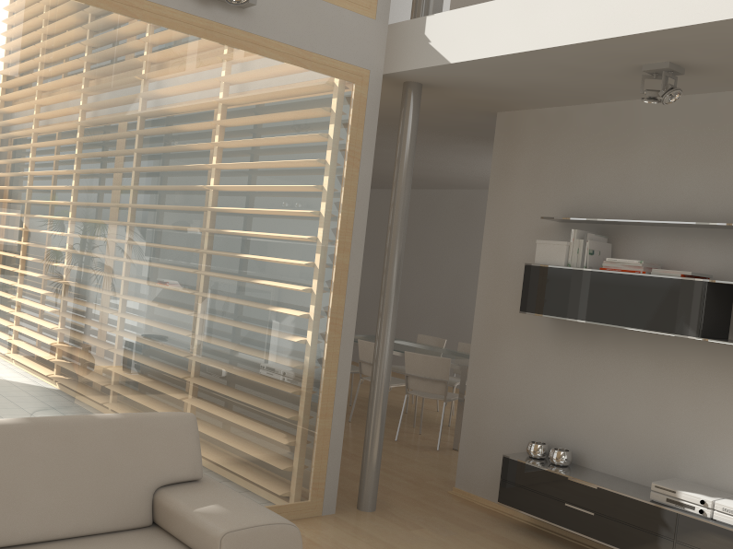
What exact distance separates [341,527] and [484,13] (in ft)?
9.84

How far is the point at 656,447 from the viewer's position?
4572 millimetres

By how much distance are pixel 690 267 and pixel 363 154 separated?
1988 mm

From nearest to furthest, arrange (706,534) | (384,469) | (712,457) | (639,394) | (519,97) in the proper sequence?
(706,534), (712,457), (639,394), (519,97), (384,469)

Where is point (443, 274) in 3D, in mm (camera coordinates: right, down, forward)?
(1079, -6, 11355)

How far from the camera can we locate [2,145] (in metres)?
3.65

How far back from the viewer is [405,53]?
4.82m

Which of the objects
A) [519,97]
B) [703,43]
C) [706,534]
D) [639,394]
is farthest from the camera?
[519,97]

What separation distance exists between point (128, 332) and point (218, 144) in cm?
107

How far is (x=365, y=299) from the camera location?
12635 millimetres

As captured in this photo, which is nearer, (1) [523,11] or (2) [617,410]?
(1) [523,11]

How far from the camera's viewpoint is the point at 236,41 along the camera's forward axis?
433cm

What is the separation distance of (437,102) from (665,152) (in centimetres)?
162

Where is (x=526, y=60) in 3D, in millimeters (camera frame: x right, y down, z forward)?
(835, -1121, 4273)

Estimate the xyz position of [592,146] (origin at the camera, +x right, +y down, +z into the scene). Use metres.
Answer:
(1.41, -0.80, 5.07)

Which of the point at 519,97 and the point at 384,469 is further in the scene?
the point at 384,469

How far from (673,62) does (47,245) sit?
311 cm

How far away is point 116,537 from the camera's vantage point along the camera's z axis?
308 cm

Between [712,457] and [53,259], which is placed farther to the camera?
[712,457]

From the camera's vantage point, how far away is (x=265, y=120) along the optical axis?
176 inches

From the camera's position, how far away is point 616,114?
4.95 meters

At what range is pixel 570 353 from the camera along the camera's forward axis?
200 inches

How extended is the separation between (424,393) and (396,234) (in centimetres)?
265
